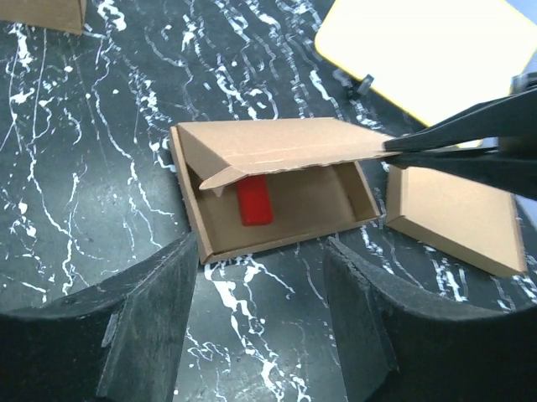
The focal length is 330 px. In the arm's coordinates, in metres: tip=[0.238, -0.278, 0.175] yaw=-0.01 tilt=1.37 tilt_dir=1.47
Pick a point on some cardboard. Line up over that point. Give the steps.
Cardboard: pixel (465, 218)
Going straight down, the gripper lands at: (186, 304)
Offset right in the image ≈ 0.339 m
Offset up in the image ≈ 0.129 m
Image right, in the arm's axes = (cos(yaw), sin(yaw)) = (cos(-0.01), sin(-0.01)) = (1.000, -0.010)
Image up, in the arm's axes = (-sin(yaw), cos(yaw)) = (0.010, 1.000)
Move = offset right × image right + offset up × image up = 0.339 × (1.000, -0.010) + 0.129 × (0.010, 1.000) = (0.340, 0.126) m
Goal = tip + move = (0.238, -0.278) + (0.340, 0.126) = (0.578, -0.152) m
Distance to move = √(0.340² + 0.126²) = 0.363 m
Already lined up (within 0.02 m)? 0.363 ≥ 0.02, so no
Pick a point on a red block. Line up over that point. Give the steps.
Red block: pixel (252, 190)
Going straight down, the gripper lands at: (186, 304)
Offset right in the image ≈ 0.050 m
Offset up in the image ≈ 0.114 m
Image right, in the arm's axes = (cos(yaw), sin(yaw)) = (cos(-0.01), sin(-0.01)) = (1.000, -0.010)
Image up, in the arm's axes = (-sin(yaw), cos(yaw)) = (0.010, 1.000)
Move = offset right × image right + offset up × image up = 0.050 × (1.000, -0.010) + 0.114 × (0.010, 1.000) = (0.051, 0.114) m
Goal = tip + move = (0.238, -0.278) + (0.051, 0.114) = (0.289, -0.164) m
Distance to move = √(0.051² + 0.114²) = 0.125 m
Already lined up (within 0.02 m)? 0.125 ≥ 0.02, so no
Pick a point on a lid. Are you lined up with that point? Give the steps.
Lid: pixel (224, 151)
Going straight down, the gripper lands at: (186, 304)
Offset right in the image ≈ -0.006 m (as if seen from straight overhead; perspective puts the point's pixel right of the landing spot)
Offset up in the image ≈ 0.085 m
Image right, in the arm's axes = (cos(yaw), sin(yaw)) = (cos(-0.01), sin(-0.01)) = (1.000, -0.010)
Image up, in the arm's axes = (-sin(yaw), cos(yaw)) = (0.010, 1.000)
Move = offset right × image right + offset up × image up = -0.006 × (1.000, -0.010) + 0.085 × (0.010, 1.000) = (-0.005, 0.085) m
Goal = tip + move = (0.238, -0.278) + (-0.005, 0.085) = (0.233, -0.193) m
Distance to move = √((-0.005)² + 0.085²) = 0.085 m
Lined up (within 0.02 m)? 0.085 ≥ 0.02, so no
